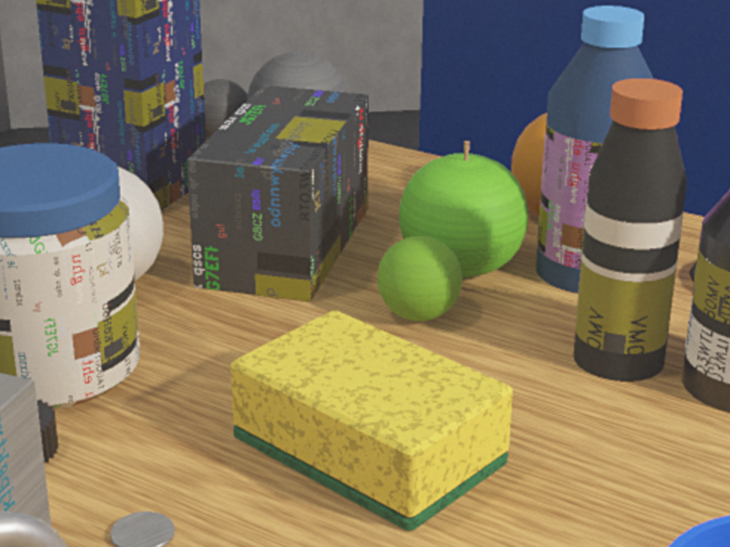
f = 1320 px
Question: So how much further back is the box located at (278,192) than pixel (683,522), then?
Answer: 0.141 m

Question: Which is nearer to us in this shot, pixel (196,42) or the ball located at (420,278)?
Answer: the ball located at (420,278)

Question: Distance from pixel (683,522) to the box located at (278,192)?
Answer: 0.260 m

